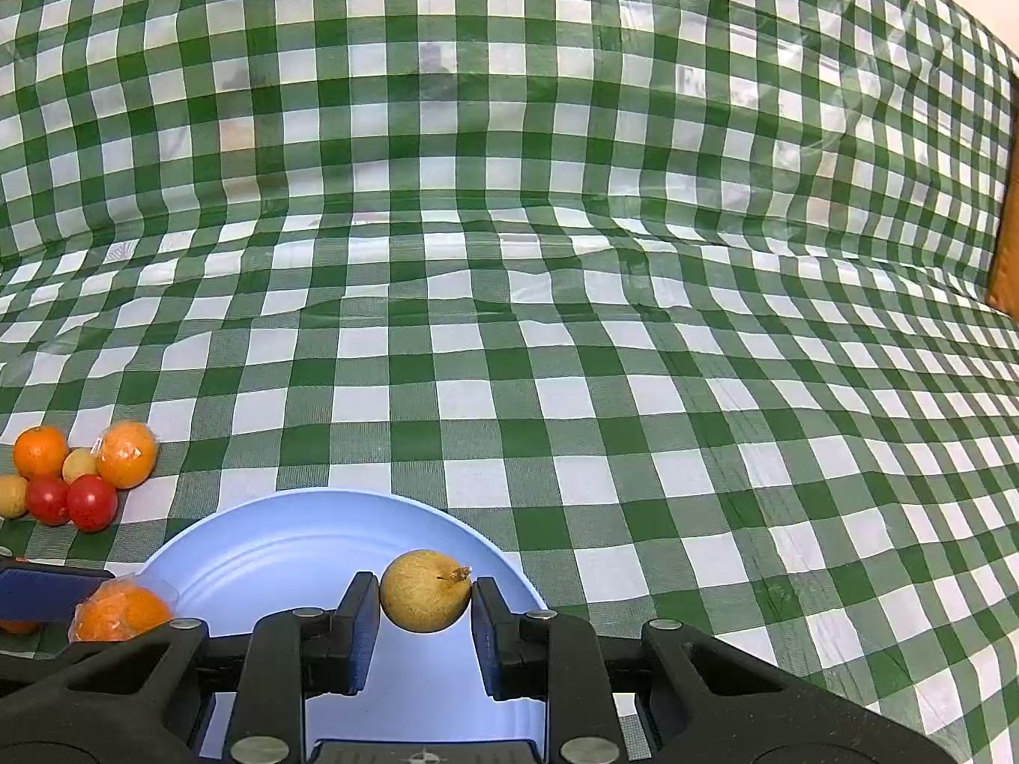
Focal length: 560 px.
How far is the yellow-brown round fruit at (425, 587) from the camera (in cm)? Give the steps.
Real size ≈ 2.2 cm
Edges: (425, 550), (425, 632)
Size in pixels = 632 - 550 = 82 px
Depth = focal length · real size / size in pixels = 560 · 2.2 / 82 = 15.0 cm
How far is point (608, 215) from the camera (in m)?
0.488
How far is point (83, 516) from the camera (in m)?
0.263
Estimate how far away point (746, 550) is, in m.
0.266
